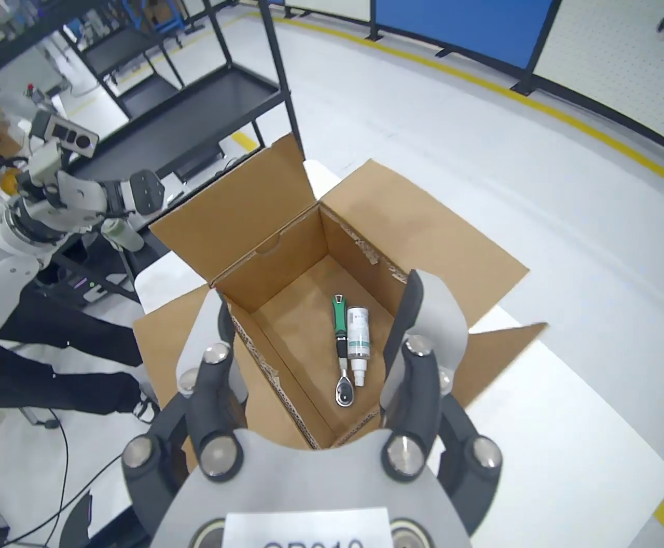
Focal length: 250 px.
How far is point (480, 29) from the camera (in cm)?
164.9
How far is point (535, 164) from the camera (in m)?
1.414
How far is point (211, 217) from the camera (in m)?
0.349
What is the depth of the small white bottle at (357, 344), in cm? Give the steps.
True size ≈ 13.2 cm
Endpoints: (357, 306), (359, 386)
Apparent size = √((359 − 357)² + (386 − 306)²) = 80 px
Depth = focal length × true size ÷ apparent size = 250 × 13.2 ÷ 80 = 41.2 cm
